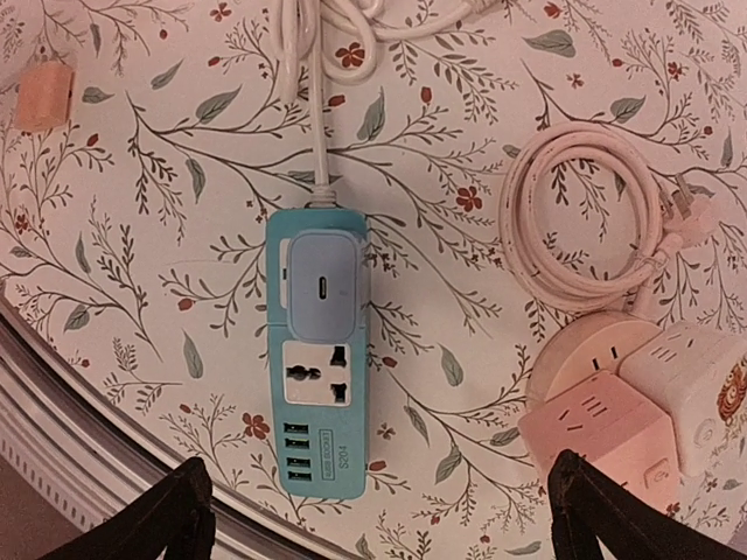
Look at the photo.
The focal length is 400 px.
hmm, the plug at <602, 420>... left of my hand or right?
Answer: Right.
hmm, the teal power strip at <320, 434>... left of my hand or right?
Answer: Left.
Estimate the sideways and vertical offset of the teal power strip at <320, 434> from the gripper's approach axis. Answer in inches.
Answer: Left 1.2 inches, down 2.7 inches.
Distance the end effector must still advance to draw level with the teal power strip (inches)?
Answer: 3.2 inches.
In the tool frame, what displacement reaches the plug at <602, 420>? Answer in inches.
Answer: Right 4.0 inches, down 1.4 inches, forward 1.9 inches.
